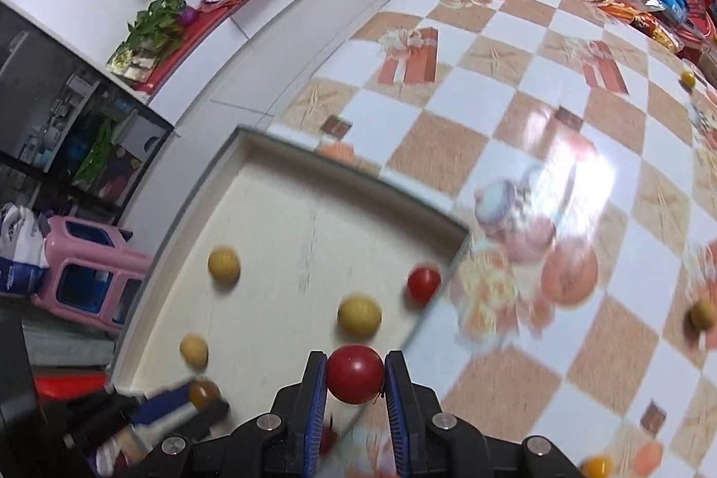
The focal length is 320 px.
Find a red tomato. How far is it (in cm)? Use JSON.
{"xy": [354, 371], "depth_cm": 10.6}
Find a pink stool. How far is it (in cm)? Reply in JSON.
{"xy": [91, 282], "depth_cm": 104.1}
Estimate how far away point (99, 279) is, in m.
1.065
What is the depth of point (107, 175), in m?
1.024
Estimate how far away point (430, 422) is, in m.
0.074
